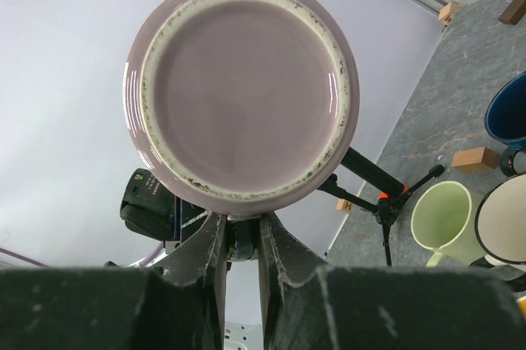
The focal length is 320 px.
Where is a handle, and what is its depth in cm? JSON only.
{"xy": [524, 283], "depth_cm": 31.4}
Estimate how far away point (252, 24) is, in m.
0.108
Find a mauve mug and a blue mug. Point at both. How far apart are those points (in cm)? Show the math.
Mauve mug: at (241, 98), depth ≈ 11.0 cm
Blue mug: at (524, 114), depth ≈ 37.1 cm
Offset across the image ≈ 33.0 cm
Depth offset = 37.1 - 11.0 = 26.1 cm
Total distance = sqrt(offset across the image^2 + depth offset^2) = sqrt(33.0^2 + 26.1^2) = 42.1 cm
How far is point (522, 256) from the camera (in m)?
0.292
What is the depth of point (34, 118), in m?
0.714
